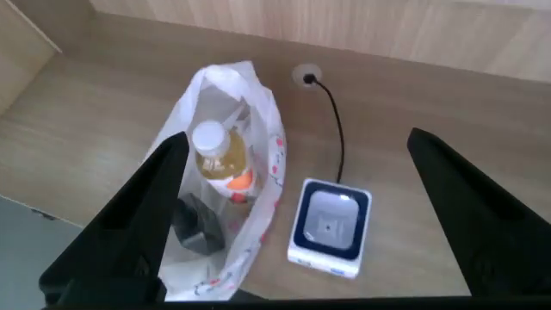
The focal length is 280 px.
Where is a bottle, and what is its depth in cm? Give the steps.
Pixel: (222, 158)
Endpoints: (198, 170), (247, 154)
Apparent span = sqrt((247 - 198)**2 + (170 - 154)**2) = 52 px
Actual span ~ 6.0 cm
Depth = focal length * actual span / apparent span = 280 * 6.0 / 52 = 32.3 cm
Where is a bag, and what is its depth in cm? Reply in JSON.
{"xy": [226, 97], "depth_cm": 47.3}
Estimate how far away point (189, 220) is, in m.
0.341
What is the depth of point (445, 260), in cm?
37.3
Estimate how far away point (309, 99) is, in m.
0.517
